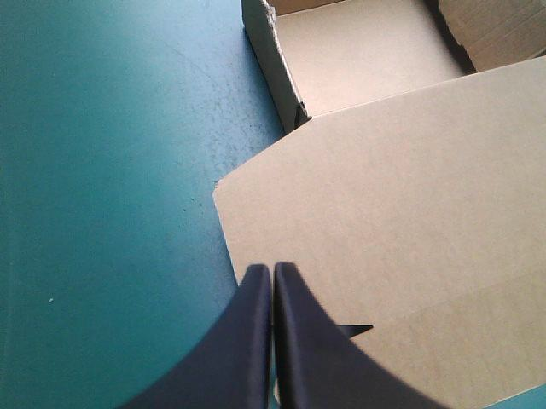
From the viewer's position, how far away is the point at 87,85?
18.50 inches

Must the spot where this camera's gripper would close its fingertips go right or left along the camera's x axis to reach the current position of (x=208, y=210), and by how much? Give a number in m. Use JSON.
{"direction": "left", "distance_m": 0.063}

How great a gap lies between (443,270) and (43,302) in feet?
1.139

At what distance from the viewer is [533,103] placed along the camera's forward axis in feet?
1.189

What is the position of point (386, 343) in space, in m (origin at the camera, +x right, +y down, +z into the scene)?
(0.088, 0.121, 0.320)

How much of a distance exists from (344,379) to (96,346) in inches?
14.47

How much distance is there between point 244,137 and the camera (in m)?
0.453

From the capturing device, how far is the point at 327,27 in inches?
19.92

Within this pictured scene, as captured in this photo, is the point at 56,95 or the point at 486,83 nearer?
the point at 486,83

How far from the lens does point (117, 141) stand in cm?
44.7

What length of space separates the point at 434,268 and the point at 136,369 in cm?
26.5

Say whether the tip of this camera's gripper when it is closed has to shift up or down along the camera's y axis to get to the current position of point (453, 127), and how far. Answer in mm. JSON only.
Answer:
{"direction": "up", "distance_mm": 79}

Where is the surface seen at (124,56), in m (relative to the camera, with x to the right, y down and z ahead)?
(-0.165, -0.145, 0.485)

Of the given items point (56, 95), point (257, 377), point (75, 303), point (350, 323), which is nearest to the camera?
point (257, 377)

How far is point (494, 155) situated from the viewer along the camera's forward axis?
0.350 meters

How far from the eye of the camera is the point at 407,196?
341mm

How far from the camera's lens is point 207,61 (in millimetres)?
486

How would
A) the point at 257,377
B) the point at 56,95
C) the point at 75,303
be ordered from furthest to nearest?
the point at 56,95, the point at 75,303, the point at 257,377

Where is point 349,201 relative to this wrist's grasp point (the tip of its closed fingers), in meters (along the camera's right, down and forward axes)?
(0.062, -0.017, 0.218)

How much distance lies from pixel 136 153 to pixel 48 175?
0.089 m

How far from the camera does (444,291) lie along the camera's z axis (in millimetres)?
328

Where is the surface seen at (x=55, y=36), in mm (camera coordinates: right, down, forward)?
(-248, -171, 493)

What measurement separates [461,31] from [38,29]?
0.490 m

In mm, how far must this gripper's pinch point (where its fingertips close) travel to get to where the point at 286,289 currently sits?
22

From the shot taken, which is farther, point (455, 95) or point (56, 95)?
point (56, 95)

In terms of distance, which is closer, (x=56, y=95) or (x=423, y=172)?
(x=423, y=172)

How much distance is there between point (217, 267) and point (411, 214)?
0.602ft
